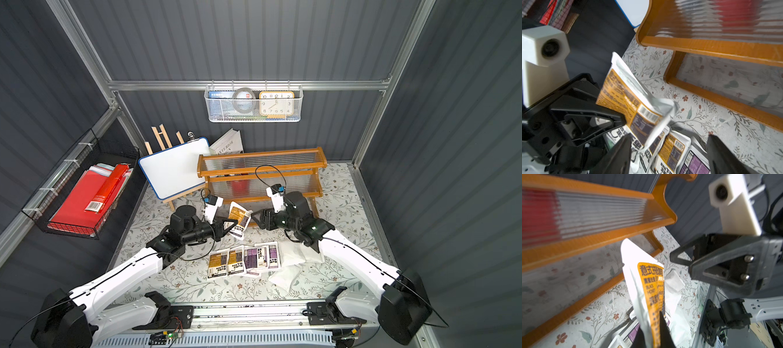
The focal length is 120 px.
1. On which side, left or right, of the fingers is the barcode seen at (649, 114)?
left
